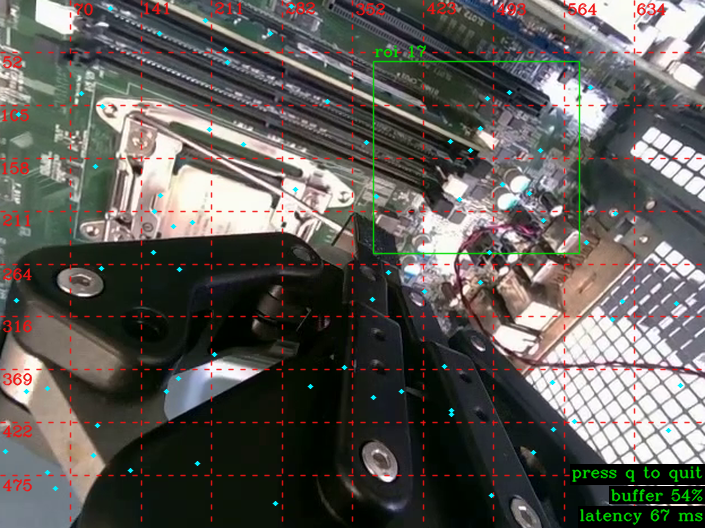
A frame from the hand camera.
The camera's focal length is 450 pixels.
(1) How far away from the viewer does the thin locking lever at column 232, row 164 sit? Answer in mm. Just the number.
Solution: 175
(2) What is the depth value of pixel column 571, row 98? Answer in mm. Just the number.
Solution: 179
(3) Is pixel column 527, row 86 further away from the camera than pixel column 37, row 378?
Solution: yes
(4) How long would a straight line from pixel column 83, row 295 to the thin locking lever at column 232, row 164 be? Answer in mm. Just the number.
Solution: 116
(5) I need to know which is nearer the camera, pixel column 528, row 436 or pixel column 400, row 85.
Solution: pixel column 528, row 436
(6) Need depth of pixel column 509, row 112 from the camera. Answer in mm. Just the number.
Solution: 177
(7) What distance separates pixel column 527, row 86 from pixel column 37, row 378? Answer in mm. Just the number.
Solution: 174
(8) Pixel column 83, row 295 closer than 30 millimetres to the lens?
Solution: no
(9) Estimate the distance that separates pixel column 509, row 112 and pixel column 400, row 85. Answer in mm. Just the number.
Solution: 46
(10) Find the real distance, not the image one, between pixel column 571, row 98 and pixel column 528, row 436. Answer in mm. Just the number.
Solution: 142
